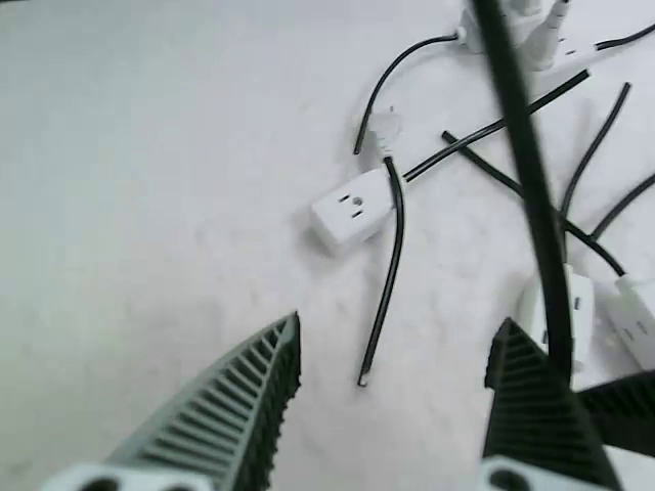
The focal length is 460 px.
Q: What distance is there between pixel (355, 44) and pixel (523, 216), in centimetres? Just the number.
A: 17.0
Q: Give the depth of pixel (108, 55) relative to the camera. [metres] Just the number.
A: 0.345
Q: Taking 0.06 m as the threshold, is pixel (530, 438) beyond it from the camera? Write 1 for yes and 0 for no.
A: 1
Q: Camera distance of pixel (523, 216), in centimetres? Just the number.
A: 26.2
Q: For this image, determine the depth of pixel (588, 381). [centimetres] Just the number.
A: 22.1
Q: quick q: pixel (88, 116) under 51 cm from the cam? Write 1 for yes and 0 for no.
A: 1
